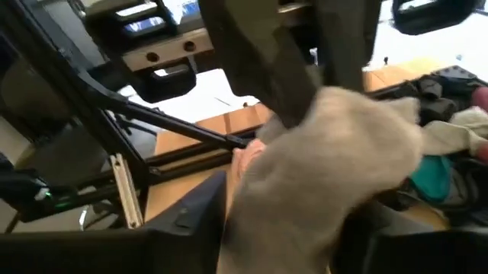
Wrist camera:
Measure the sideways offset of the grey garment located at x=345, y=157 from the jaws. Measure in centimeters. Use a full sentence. The left/right gap between the gripper fingers and the grey garment located at x=345, y=157 measures 1.4 cm right.
